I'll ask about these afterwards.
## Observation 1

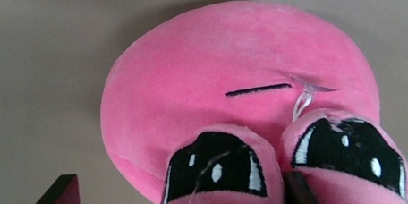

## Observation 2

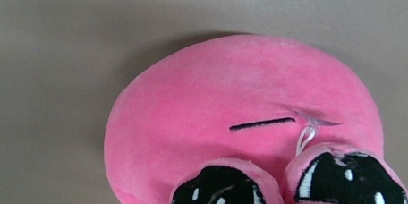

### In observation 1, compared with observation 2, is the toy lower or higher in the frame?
Higher

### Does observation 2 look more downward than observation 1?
No

